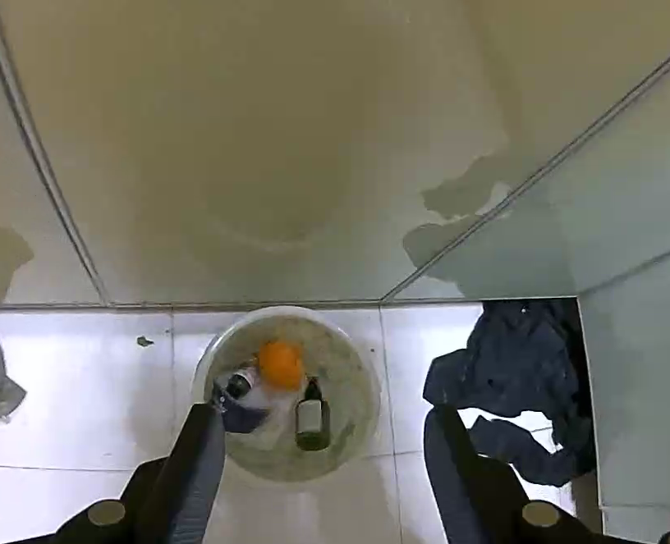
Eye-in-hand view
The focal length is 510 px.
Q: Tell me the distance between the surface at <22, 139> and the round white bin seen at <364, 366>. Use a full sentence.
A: In the real scene, the surface at <22, 139> and the round white bin seen at <364, 366> are separated by 14.4 inches, point to point.
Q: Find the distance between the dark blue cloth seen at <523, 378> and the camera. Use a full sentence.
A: The distance between the lens and the dark blue cloth seen at <523, 378> is 28.1 inches.
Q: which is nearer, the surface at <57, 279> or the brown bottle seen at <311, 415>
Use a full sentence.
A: Comparing the surface at <57, 279> with the brown bottle seen at <311, 415>, the nearer to the camera is the surface at <57, 279>.
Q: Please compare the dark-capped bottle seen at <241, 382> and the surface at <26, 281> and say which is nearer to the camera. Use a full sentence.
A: In this photo, of the dark-capped bottle seen at <241, 382> and the surface at <26, 281>, the one closer to the camera is the surface at <26, 281>.
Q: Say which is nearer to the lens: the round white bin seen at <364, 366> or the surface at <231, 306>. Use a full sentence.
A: In the comparison between the round white bin seen at <364, 366> and the surface at <231, 306>, the closer to the camera is the round white bin seen at <364, 366>.
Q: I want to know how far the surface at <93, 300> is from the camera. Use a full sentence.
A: In camera coordinates, the surface at <93, 300> has a depth of 21.2 inches.
